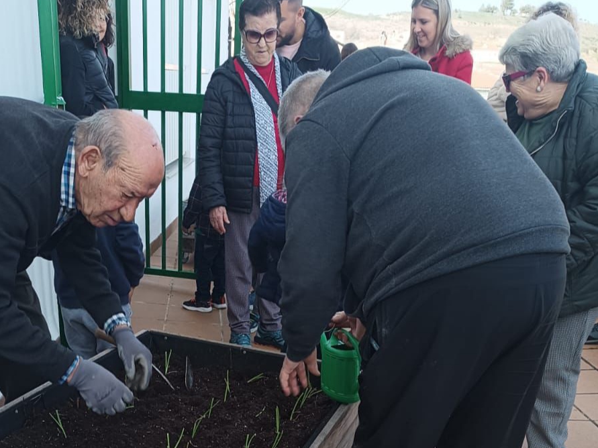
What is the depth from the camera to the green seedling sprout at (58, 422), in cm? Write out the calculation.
Edges: (53, 412), (66, 438)
Physical size across the line of sight ≈ 10.2 cm
Size in the image = √((66 - 53)² + (438 - 412)²) = 29 px
Focal length ≈ 620 px
Depth = focal length · physical size / size in the image = 620 · 10.2 / 29 = 218.1 cm
